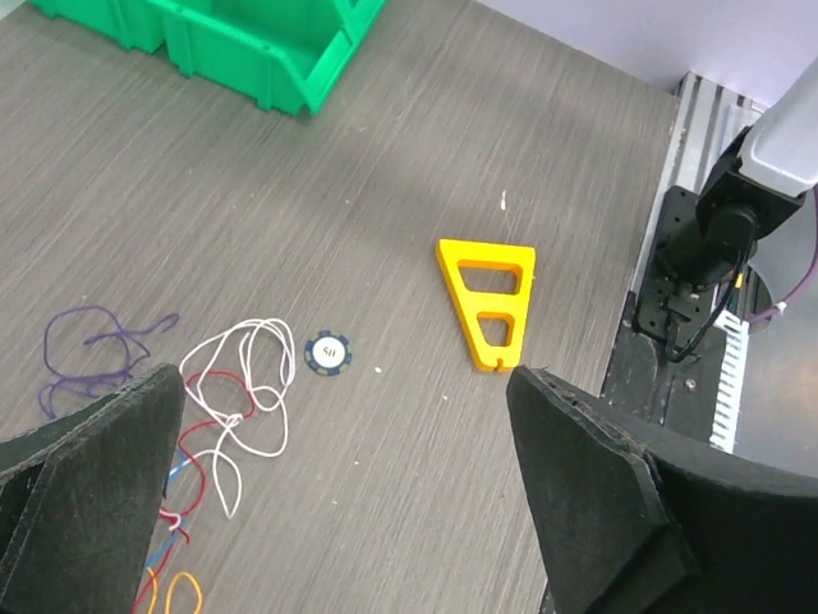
Consider two statements: the yellow triangle is to the right of the poker chip located at (329, 357), and the yellow triangle is to the left of the poker chip located at (329, 357). Which statement fails, the first claim or the second claim?
The second claim
A tool is carried from the yellow triangle straight over to the poker chip located at (329, 357). Does it head left or right in the picture?
Left
